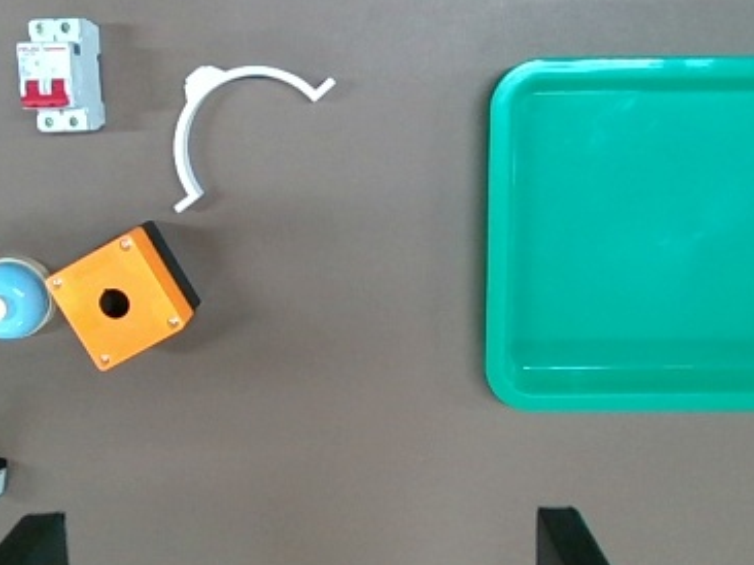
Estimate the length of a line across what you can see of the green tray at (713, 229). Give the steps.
True size ≈ 26.2 cm
Edge pixels: (722, 58), (722, 409)
Size in pixels = 409 − 58 = 351 px
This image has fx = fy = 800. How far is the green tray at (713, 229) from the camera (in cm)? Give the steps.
Depth = focal length × true size / size in pixels = 800 × 26.2 / 351 = 59.7 cm
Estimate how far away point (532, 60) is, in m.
0.586
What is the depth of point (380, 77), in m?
0.591
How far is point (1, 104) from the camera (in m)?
0.601
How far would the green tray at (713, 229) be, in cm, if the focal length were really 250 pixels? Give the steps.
Depth = focal length × true size / size in pixels = 250 × 26.2 / 351 = 18.7 cm
